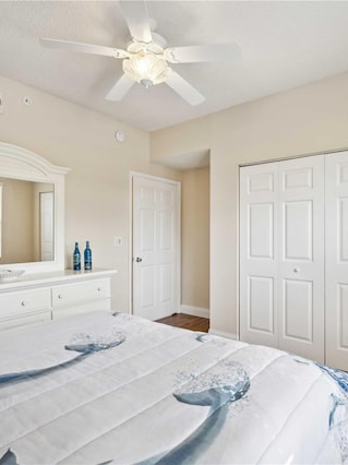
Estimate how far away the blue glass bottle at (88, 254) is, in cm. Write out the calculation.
Endpoints: (88, 240), (87, 270)
Real size: about 31.9 cm
Apparent size = sqrt((88 - 87)^2 + (270 - 240)^2) = 30 px
Focal length: about 300 px
Distance from the camera = focal length * real size / apparent size = 300 * 31.9 / 30 = 319.0 cm
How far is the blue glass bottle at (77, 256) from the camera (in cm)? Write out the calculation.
Endpoints: (76, 242), (76, 271)
Real size: about 30.5 cm
Apparent size = 271 - 242 = 29 px
Distance from the camera = focal length * real size / apparent size = 300 * 30.5 / 29 = 315.5 cm
